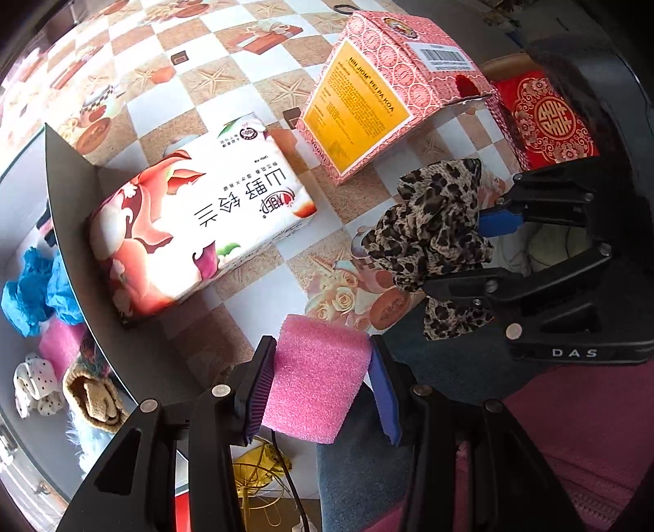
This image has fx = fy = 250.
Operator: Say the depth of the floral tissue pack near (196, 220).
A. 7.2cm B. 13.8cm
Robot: B
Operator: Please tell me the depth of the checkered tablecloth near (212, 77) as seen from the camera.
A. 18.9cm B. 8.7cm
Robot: A
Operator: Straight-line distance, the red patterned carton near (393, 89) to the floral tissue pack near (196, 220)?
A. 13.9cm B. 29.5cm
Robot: A
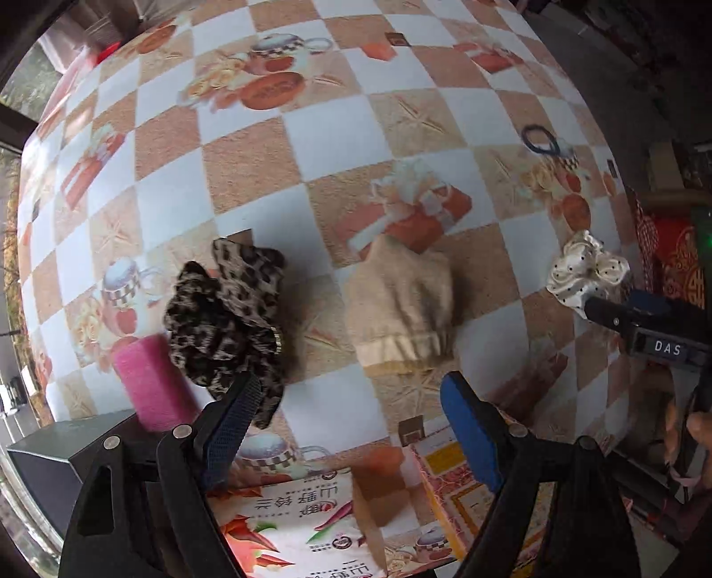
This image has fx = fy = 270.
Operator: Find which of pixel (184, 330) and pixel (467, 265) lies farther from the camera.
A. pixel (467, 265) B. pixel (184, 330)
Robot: A
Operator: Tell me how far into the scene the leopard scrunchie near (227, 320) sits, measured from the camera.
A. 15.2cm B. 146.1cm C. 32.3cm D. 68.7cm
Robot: A
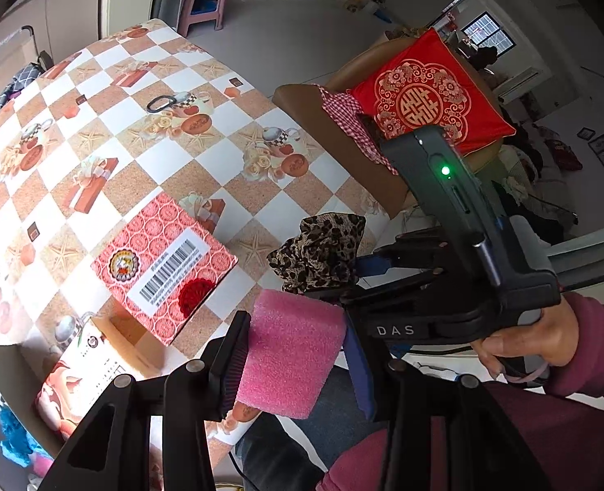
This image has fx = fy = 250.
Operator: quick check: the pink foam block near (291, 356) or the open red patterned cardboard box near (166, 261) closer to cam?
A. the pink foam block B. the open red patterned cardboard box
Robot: A
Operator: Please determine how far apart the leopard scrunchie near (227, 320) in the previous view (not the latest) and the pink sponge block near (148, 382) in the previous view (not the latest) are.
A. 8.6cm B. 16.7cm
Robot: A
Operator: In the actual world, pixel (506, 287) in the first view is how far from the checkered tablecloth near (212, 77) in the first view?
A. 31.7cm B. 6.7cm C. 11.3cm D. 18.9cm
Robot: A
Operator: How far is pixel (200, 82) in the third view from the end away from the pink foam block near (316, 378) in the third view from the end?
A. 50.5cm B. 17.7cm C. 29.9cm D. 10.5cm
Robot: C
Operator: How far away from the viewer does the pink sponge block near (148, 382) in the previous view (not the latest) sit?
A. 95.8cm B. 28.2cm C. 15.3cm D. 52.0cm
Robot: C
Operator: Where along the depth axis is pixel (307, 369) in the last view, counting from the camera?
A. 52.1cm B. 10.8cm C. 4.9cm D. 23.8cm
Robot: B
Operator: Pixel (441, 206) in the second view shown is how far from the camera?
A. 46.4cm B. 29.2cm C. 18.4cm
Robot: C
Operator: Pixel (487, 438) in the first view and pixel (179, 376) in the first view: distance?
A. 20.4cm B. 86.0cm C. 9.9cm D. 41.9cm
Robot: A
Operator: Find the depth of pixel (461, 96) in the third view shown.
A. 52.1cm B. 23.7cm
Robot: A
